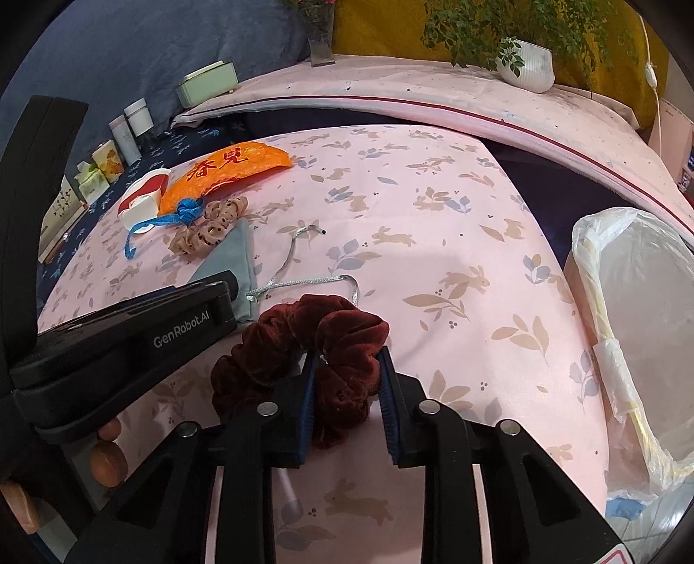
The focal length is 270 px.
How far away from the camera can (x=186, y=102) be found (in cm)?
57.8

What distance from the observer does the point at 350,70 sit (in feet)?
1.762

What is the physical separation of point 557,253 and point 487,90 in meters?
0.374

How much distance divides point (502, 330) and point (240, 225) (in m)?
0.188

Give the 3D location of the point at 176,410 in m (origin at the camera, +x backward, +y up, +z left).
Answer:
(-0.118, -0.067, 0.098)

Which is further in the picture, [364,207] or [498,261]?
[364,207]

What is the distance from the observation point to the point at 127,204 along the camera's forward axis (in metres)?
0.235

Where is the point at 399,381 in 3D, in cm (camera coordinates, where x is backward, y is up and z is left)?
(-9.2, -3.2, -1.8)

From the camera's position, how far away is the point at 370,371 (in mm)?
104

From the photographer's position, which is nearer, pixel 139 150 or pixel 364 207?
pixel 364 207

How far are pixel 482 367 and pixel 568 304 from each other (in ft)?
0.246

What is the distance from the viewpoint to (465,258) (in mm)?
156

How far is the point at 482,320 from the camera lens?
5.08 inches

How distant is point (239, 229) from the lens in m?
0.185

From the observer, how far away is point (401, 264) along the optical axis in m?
0.161

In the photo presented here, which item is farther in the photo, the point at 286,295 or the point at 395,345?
the point at 286,295

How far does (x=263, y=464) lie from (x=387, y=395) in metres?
0.049

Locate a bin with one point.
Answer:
[642, 330]
